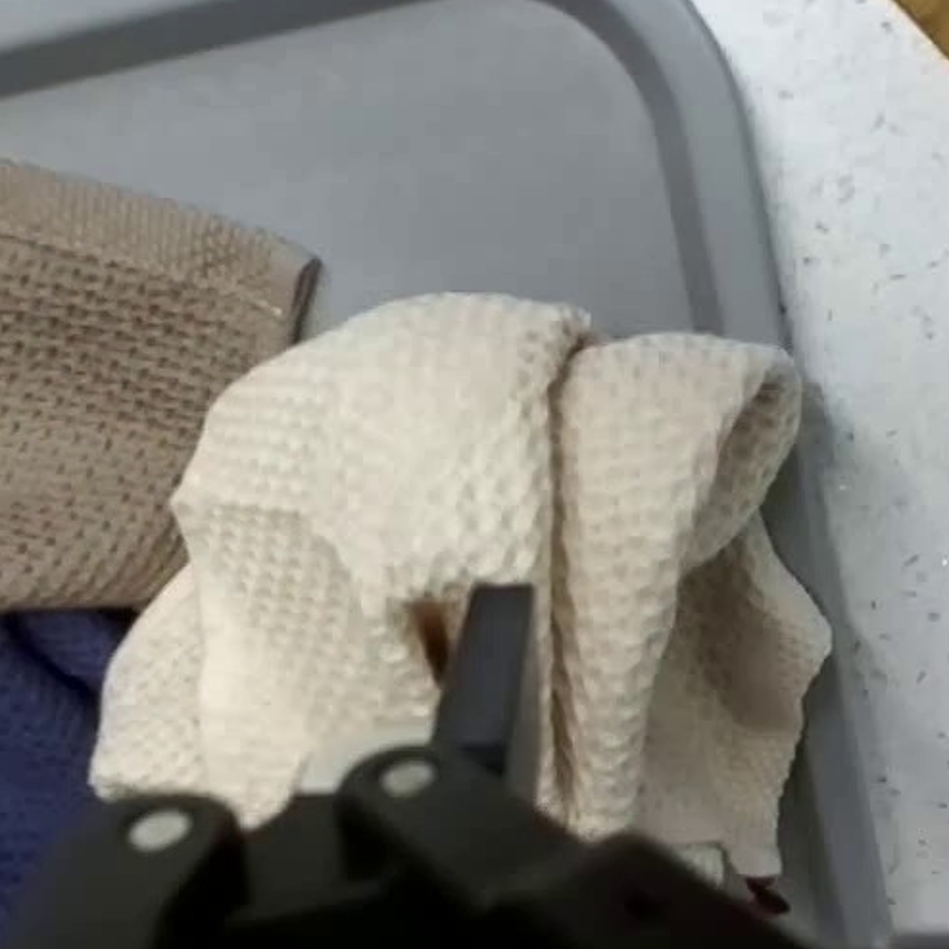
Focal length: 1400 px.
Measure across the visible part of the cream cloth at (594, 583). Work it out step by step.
True span ≈ 13.0 cm
Edge pixels: (185, 539), (816, 607)
Apparent span = sqrt((816 - 185)^2 + (607 - 539)^2) = 635 px
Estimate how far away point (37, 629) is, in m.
0.333
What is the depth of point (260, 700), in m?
0.272
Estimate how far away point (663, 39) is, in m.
0.275
